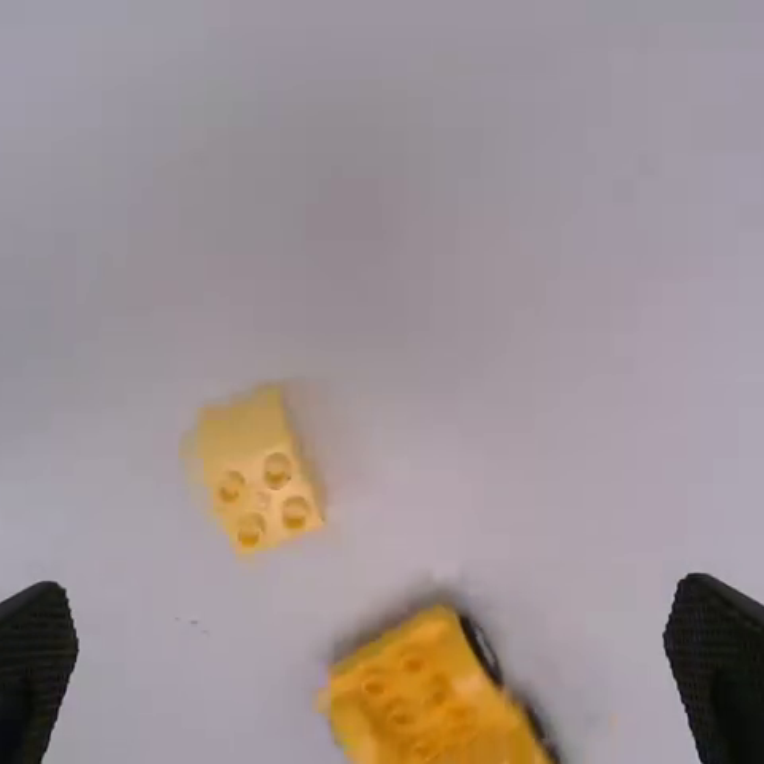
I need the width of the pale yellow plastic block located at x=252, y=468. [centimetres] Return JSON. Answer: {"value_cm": 3.3}
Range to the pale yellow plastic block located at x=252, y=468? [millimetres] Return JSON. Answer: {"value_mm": 202}
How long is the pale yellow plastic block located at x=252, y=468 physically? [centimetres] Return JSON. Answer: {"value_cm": 5.0}
